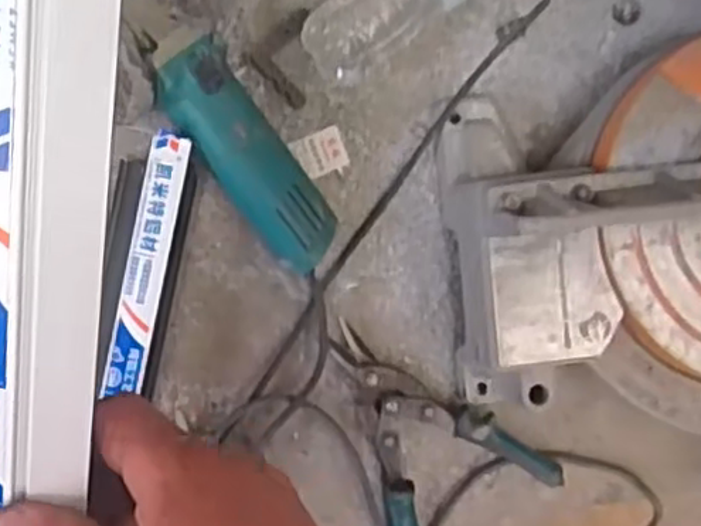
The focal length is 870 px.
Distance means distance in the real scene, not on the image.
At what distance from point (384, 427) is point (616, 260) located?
217 millimetres

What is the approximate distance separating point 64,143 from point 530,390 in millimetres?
525

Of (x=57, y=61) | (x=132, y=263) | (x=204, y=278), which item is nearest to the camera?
(x=57, y=61)

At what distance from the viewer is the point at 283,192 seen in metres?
0.67

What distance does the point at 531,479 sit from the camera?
29.64 inches

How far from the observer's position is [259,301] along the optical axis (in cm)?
72.6

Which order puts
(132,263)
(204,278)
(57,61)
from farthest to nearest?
(204,278) > (132,263) > (57,61)

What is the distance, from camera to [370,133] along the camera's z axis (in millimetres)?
738

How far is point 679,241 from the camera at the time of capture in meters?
0.70

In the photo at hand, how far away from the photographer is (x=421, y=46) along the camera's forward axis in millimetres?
744

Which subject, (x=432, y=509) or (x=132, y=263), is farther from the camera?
(x=432, y=509)

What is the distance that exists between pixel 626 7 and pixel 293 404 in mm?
415

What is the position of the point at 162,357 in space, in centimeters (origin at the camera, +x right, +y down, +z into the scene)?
(-15.5, 7.8, 70.4)

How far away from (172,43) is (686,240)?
405 mm

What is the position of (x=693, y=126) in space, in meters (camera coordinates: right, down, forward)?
(0.244, -0.098, 0.702)

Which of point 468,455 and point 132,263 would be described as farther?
point 468,455

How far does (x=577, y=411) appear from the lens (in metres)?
0.76

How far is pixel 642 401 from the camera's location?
0.73 meters

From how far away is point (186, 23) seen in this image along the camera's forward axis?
0.64 m

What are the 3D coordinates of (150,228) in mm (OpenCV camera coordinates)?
(-151, -26, 645)

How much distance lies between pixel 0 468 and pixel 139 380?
393 mm

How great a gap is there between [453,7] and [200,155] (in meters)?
0.23

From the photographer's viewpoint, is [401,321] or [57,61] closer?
[57,61]
